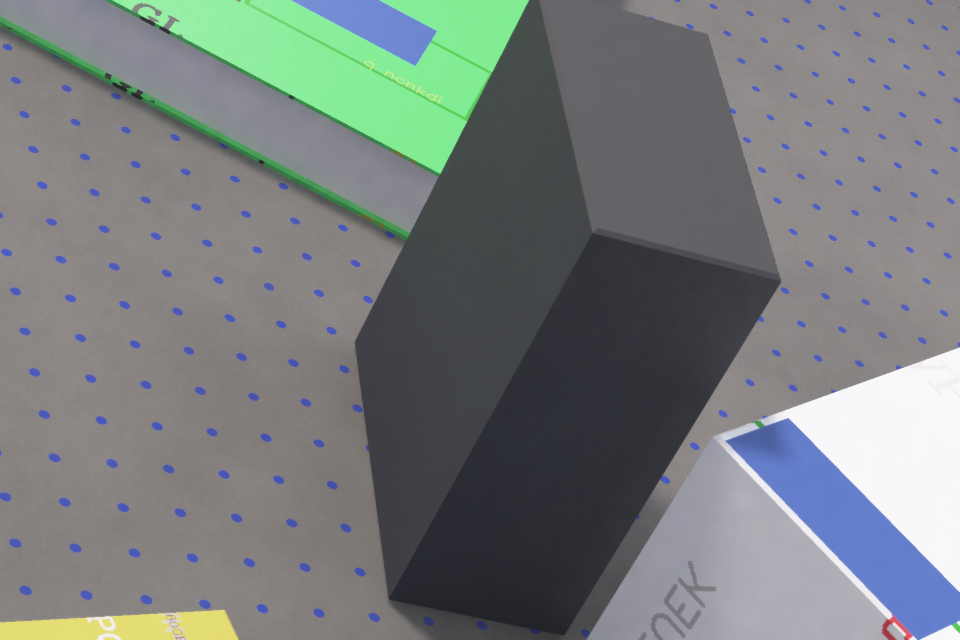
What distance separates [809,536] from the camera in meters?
0.55

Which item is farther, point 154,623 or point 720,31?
point 720,31

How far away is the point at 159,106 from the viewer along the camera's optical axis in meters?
0.68

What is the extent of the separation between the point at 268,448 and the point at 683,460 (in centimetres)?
10.3

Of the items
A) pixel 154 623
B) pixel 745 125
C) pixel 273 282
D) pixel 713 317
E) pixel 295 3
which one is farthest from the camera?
pixel 745 125

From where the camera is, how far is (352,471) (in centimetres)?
61.6

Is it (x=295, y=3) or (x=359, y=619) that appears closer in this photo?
(x=359, y=619)

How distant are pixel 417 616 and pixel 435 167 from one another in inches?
4.86

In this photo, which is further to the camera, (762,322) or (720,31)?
(720,31)

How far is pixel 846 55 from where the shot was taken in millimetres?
834

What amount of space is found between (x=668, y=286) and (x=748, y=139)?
9.43 inches

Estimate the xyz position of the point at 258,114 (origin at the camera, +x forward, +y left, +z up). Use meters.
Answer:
(0.679, 0.050, 0.046)

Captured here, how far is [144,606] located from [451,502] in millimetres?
61

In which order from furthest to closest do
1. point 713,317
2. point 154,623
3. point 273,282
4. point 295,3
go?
point 295,3, point 273,282, point 713,317, point 154,623

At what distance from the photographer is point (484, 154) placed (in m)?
0.60

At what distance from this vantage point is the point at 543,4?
0.59 metres

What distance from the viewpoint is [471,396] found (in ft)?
1.88

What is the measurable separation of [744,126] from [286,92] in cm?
15.7

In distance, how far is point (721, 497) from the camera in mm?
558

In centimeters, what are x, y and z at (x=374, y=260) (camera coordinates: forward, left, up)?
(67.4, 2.4, 1.3)

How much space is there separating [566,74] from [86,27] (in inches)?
6.03

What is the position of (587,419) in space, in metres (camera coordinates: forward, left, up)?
(0.565, -0.020, -0.019)

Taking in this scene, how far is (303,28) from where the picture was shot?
69.4cm
